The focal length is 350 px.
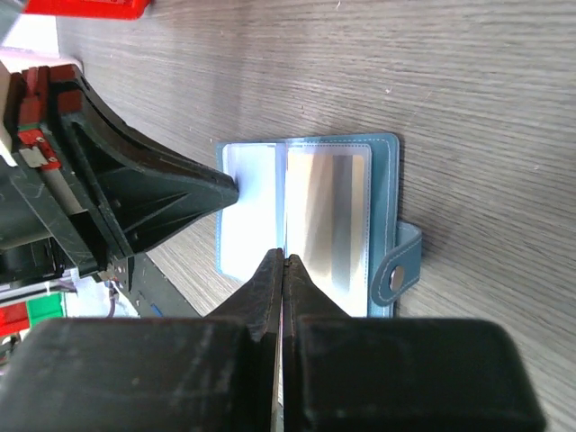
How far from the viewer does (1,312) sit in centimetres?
96.1

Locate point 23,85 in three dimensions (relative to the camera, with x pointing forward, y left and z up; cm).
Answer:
(16.4, 12.5, 6.1)

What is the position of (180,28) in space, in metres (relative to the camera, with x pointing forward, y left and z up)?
(0.288, 0.090, 0.154)

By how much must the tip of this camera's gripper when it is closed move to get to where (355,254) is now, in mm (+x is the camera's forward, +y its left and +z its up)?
(34, -37, -2)

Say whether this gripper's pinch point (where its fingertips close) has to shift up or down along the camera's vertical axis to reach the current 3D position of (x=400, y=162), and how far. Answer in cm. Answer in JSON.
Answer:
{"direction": "up", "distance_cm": 4.3}

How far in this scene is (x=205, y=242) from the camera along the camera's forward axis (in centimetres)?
31.3

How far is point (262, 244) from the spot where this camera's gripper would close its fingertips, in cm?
8.7

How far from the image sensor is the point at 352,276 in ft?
0.612

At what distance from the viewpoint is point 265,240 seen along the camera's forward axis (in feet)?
0.763

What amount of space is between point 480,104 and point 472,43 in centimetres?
2.3

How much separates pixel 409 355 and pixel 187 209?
211 millimetres

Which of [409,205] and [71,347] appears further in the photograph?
[409,205]

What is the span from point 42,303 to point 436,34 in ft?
3.704

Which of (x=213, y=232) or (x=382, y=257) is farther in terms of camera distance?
(x=213, y=232)

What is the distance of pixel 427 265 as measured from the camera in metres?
0.161

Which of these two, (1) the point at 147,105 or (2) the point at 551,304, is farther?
(1) the point at 147,105

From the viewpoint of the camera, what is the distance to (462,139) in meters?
0.141

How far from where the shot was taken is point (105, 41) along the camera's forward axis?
1.369ft

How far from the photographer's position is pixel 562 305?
12.5cm

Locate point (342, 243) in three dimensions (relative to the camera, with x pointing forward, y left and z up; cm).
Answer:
(18.9, -2.8, -1.5)

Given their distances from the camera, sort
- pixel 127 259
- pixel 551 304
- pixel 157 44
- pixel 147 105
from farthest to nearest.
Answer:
pixel 127 259 → pixel 147 105 → pixel 157 44 → pixel 551 304

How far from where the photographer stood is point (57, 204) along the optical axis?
16.0 centimetres

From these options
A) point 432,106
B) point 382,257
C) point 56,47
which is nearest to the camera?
point 432,106

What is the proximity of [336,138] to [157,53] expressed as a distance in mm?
228

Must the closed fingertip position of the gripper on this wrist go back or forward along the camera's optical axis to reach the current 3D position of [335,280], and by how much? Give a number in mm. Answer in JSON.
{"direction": "forward", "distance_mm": 47}

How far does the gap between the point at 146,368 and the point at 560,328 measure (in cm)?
14.8

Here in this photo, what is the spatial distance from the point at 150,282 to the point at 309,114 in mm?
326
